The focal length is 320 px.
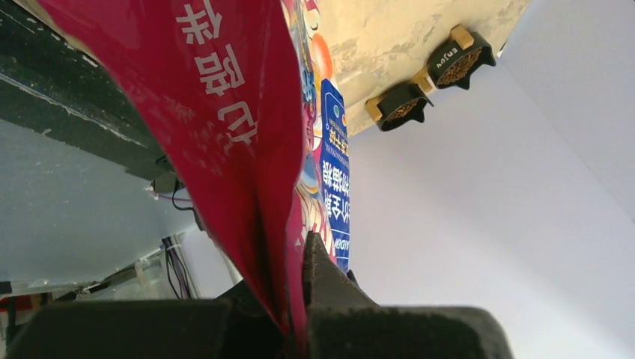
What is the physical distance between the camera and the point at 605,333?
713 mm

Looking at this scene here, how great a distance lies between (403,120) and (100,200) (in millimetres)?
657

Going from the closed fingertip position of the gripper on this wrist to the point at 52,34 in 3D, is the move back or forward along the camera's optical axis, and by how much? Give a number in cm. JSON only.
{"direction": "forward", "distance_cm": 13.4}

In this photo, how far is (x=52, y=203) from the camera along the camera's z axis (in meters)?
0.49

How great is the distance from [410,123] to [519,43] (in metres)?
0.32

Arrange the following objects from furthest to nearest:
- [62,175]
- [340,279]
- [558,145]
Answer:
[558,145], [62,175], [340,279]

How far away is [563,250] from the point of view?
2.496ft

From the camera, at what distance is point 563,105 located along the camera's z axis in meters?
0.76

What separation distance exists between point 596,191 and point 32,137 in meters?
1.09

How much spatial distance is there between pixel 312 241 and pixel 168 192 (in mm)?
576

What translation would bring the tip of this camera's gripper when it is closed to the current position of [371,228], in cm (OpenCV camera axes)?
(13.5, 9.5, 68.2)

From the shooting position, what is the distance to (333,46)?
0.49 meters

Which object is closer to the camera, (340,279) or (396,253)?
(340,279)

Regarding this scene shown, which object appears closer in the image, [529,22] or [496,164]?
[529,22]

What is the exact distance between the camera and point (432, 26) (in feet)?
1.87

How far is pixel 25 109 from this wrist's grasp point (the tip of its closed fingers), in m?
0.36

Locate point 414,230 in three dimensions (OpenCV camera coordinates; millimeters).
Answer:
(233, 123, 815)

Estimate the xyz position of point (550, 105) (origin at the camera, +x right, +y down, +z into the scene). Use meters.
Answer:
(0.573, -0.193, 0.802)

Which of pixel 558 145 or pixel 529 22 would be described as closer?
pixel 529 22

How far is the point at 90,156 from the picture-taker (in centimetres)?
43.7

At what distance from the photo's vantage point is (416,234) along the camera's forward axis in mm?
812

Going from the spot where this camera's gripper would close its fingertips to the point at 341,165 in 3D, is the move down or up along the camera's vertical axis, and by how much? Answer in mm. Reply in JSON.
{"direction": "up", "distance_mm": 38}

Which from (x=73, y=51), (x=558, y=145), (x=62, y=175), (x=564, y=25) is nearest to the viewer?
(x=73, y=51)

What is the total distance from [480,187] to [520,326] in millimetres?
336

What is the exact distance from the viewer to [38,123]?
1.151 ft

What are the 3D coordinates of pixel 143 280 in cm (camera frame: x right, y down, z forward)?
(-52.3, 28.8, 93.1)

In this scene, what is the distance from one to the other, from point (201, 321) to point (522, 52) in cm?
97.3
